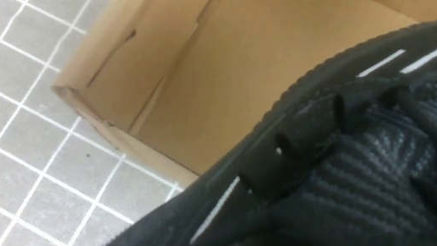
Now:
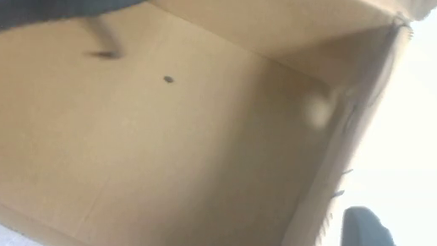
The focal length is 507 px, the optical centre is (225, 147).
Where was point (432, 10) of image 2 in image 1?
out of view
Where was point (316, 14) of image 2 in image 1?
out of view
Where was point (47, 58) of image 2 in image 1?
[273, 61]
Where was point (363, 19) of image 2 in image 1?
out of view
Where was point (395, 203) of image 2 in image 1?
out of view
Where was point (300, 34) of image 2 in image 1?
out of view
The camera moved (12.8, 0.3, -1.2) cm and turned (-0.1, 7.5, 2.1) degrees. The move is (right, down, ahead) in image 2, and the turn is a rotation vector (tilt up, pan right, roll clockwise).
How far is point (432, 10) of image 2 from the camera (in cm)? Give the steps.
Same point in image 1: out of view, so can't triangulate
Estimated depth: about 29.9 cm
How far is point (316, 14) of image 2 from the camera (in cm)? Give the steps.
Same point in image 1: out of view, so can't triangulate
Estimated depth: about 34.5 cm
